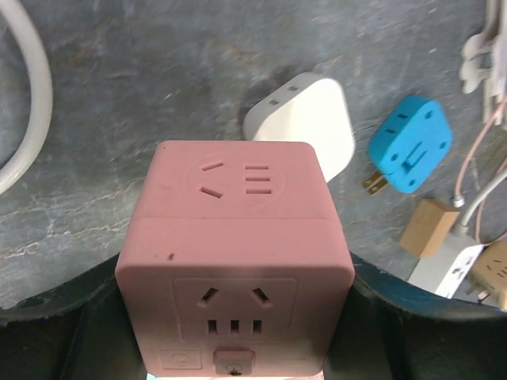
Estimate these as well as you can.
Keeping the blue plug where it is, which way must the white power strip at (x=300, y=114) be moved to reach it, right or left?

Right.

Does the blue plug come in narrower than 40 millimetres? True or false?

False.

